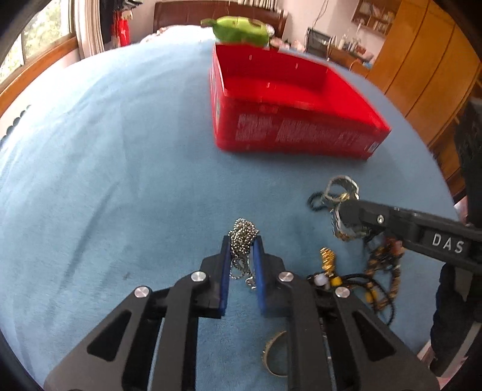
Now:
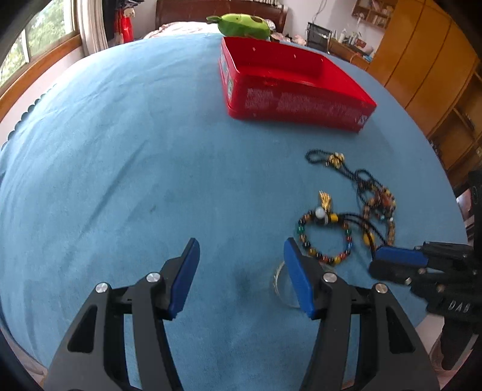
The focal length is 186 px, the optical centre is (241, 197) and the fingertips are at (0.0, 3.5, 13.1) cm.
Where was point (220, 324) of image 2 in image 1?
out of view
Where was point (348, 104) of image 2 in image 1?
[359, 131]
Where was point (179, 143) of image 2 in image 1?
[154, 188]
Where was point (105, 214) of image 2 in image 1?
[79, 273]
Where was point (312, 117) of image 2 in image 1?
[317, 147]
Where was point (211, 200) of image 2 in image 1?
[192, 266]
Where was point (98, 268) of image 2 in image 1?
[79, 329]
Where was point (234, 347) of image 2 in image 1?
out of view
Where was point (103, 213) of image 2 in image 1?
[77, 271]
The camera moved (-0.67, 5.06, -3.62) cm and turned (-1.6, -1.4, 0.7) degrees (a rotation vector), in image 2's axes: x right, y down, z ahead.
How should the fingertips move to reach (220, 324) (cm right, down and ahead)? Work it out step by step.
In image 1: out of view, so can't triangulate
Depth ≈ 12.4 cm
Right of the camera ≈ -1.7 cm
Down from the camera ≈ 10.2 cm
From the fingertips = (right, down, depth) - fingertips = (-1.7, 10.2, 12.4) - (0.0, 3.5, 13.1) = (-1.7, 6.7, -0.7) cm
Would closing now pinch that exact spot? no
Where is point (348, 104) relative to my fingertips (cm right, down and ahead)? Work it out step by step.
In image 1: (359, 131)
Lens distortion: too large to triangulate
Depth ≈ 22.1 cm
Right of the camera ≈ 16.1 cm
Down from the camera ≈ -14.1 cm
From the fingertips = (right, down, depth) - fingertips = (16.1, -14.1, 22.1) - (0.0, 3.5, 13.1) = (16.1, -17.6, 9.0) cm
Would closing now pinch that exact spot? no
